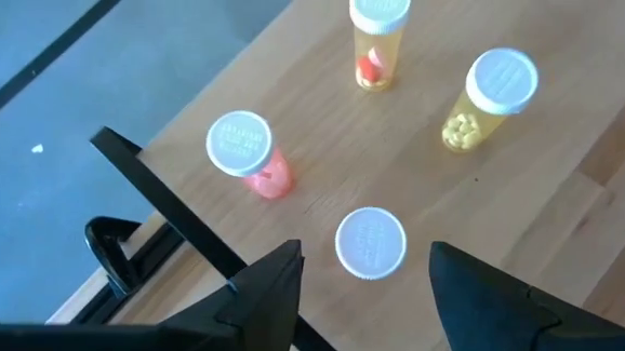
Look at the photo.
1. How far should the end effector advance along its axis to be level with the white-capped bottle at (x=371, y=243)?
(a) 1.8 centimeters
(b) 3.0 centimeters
(a)
